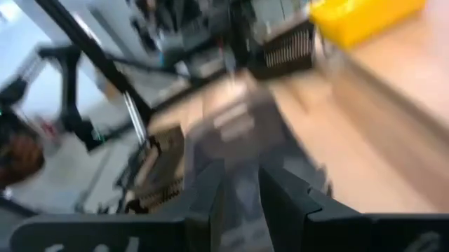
1. Estimate depth: the yellow basket near (348,19). (Unit: cm) Answer in a sentence.
From the viewpoint of this photo, the yellow basket near (348,19) is 36.9 cm away.
2. what correction lines the end effector up with the yellow basket near (348,19)? horizontal and vertical
(Unit: cm) Answer in a sentence.
To aim the arm at the yellow basket near (348,19), jog it 19.5 cm right and 9.0 cm up.
